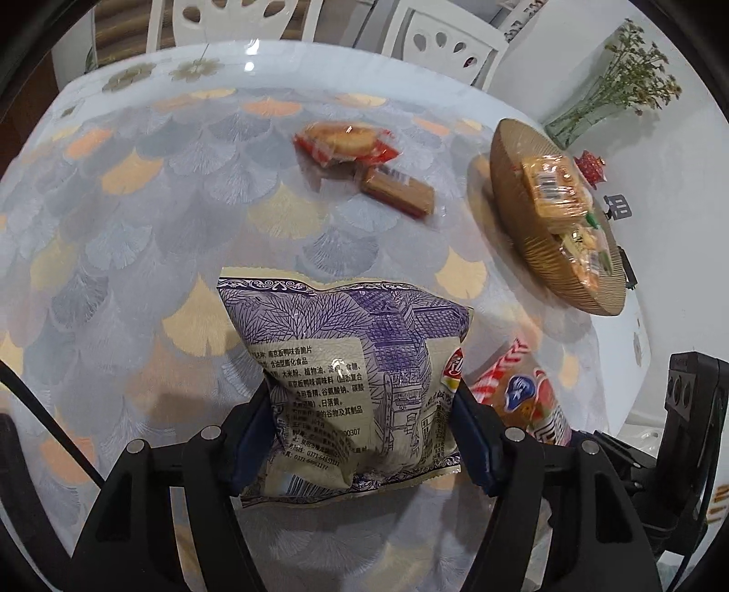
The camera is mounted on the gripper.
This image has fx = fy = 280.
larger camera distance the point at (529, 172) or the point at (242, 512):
the point at (529, 172)
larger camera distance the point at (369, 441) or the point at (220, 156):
the point at (220, 156)
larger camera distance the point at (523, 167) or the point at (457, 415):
the point at (523, 167)
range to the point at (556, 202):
8 inches
